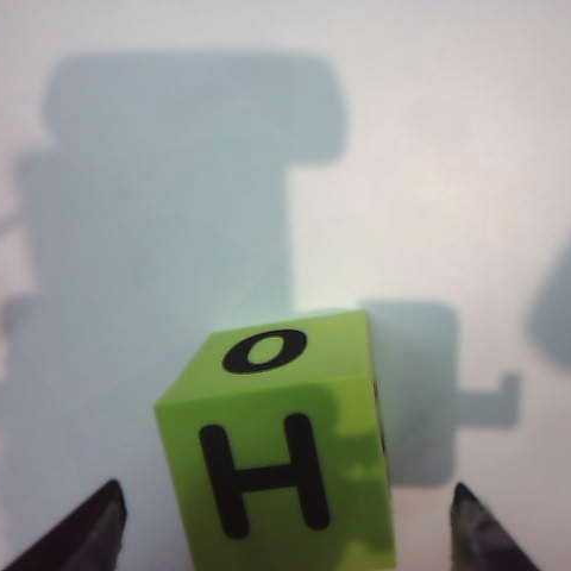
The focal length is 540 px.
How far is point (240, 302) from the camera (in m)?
0.169
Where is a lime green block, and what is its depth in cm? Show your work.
Location: (270, 422)
Endpoints: (169, 465), (380, 438)
Size in the image = √((380 - 169)² + (465 - 438)²) = 213 px
Real size ≈ 4.8 cm
Depth = focal length · real size / size in the image = 540 · 4.8 / 213 = 12.2 cm
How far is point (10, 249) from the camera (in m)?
0.168
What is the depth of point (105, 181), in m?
0.162
